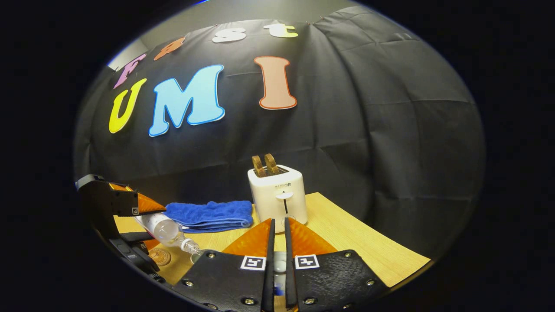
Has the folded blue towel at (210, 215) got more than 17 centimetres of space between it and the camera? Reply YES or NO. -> YES
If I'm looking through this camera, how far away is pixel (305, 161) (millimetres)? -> Roughly 558 millimetres
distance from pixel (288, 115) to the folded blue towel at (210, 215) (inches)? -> Roughly 19.7 inches
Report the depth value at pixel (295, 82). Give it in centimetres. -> Roughly 52.5 centimetres
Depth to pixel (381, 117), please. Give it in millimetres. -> Roughly 368 millimetres
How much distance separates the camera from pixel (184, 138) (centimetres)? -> Roughly 42.3 centimetres
